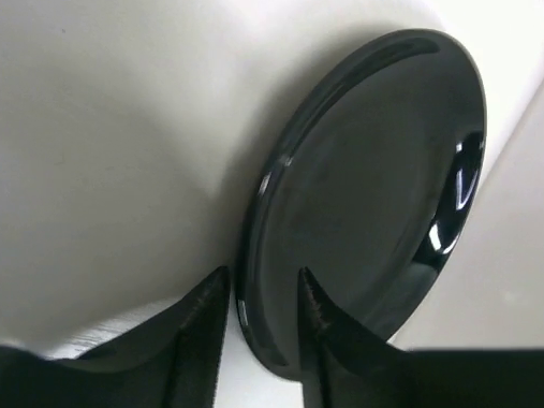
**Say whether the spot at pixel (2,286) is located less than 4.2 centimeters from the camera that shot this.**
nope

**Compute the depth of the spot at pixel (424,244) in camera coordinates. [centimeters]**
22.5

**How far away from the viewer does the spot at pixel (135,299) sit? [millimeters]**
127

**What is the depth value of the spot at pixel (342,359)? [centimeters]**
7.0

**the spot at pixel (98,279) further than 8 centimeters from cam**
yep

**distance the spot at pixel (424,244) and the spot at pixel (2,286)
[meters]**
0.192

